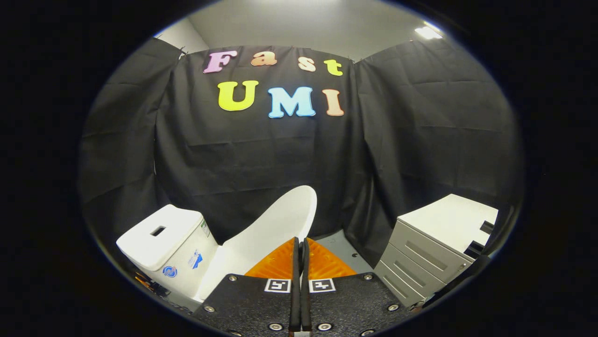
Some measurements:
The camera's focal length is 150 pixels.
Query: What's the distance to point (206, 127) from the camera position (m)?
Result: It's about 0.827 meters away.
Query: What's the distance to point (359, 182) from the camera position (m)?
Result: It's about 1.162 meters away.
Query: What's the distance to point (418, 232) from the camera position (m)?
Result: It's about 0.306 meters away.
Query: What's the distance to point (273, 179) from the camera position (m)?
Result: It's about 0.986 meters away.
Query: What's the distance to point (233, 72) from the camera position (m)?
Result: It's about 0.849 meters away.
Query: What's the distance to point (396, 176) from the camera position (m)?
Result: It's about 0.940 meters away.
